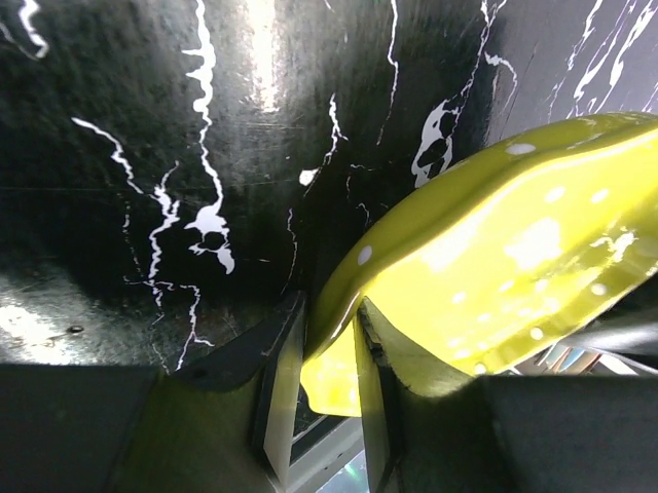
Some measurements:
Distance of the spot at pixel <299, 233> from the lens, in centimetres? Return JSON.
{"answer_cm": 12.9}

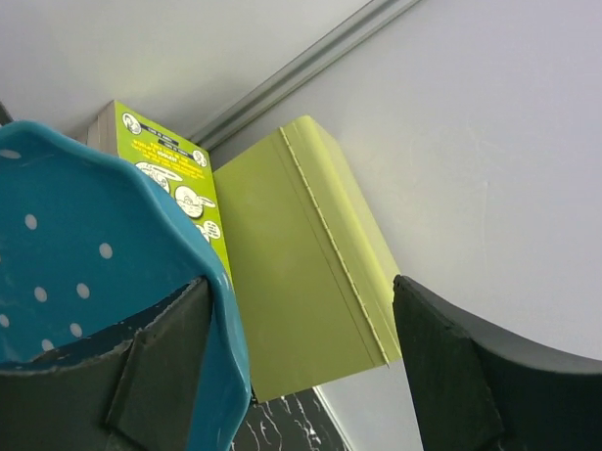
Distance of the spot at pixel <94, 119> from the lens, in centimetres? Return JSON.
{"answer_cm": 38.9}

